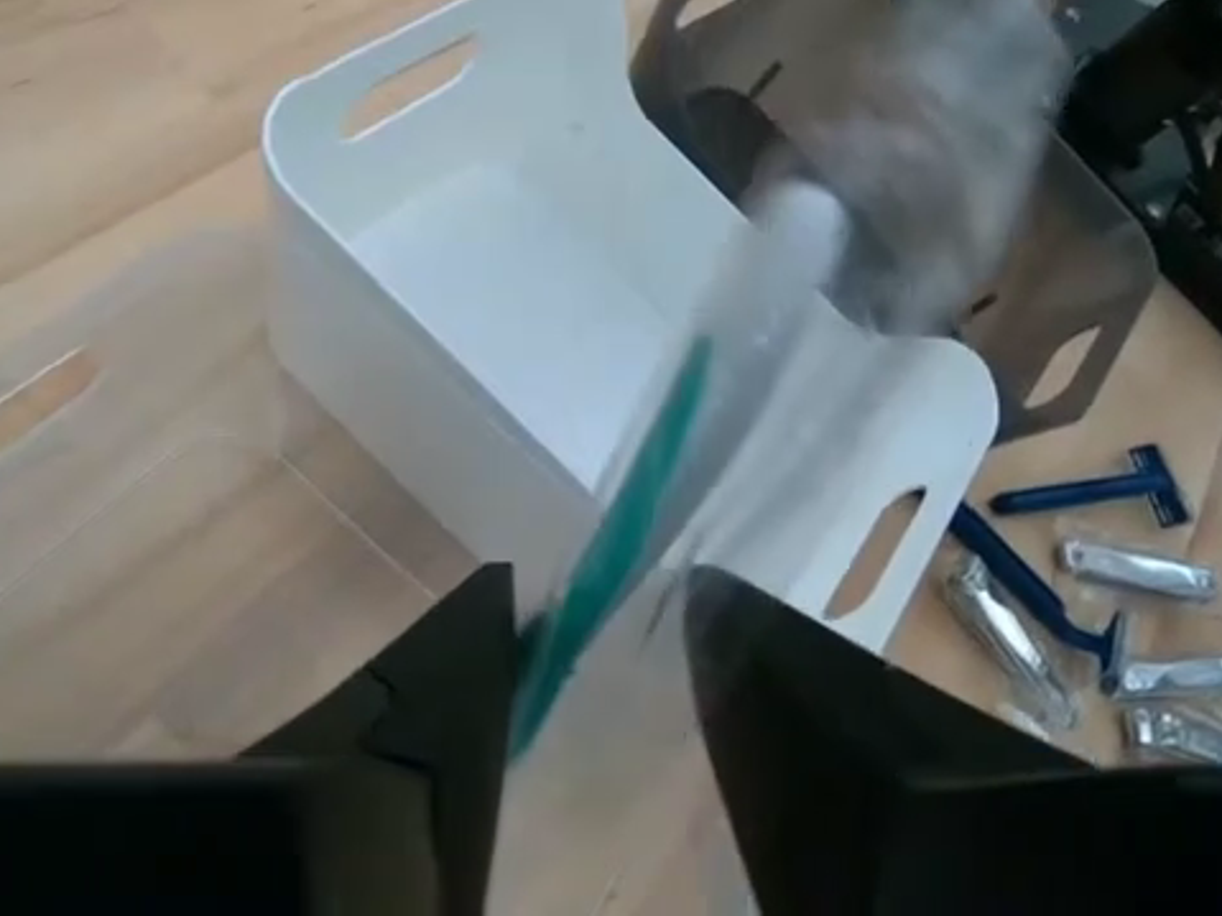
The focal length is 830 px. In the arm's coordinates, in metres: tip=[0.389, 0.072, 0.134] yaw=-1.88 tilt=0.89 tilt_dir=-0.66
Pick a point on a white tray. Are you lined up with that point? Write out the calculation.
White tray: at (549, 330)
Going straight down, the gripper lands at: (374, 744)
Gap right in the picture ≈ 0.046 m
Gap up in the picture ≈ 0.136 m
Picture right, in the arm's axes = (cos(yaw), sin(yaw)) = (cos(-1.88), sin(-1.88)) = (-0.304, -0.953)
Picture up, in the arm's axes = (-sin(yaw), cos(yaw)) = (0.953, -0.304)
Move = gap right × picture right + gap up × picture up = 0.046 × (-0.304, -0.953) + 0.136 × (0.953, -0.304) = (0.116, -0.085) m
Target = tip + move = (0.389, 0.072) + (0.116, -0.085) = (0.505, -0.013) m
Length of the move = √(0.116² + (-0.085)²) = 0.144 m
Lined up (within 0.02 m)? 0.144 ≥ 0.02, so no
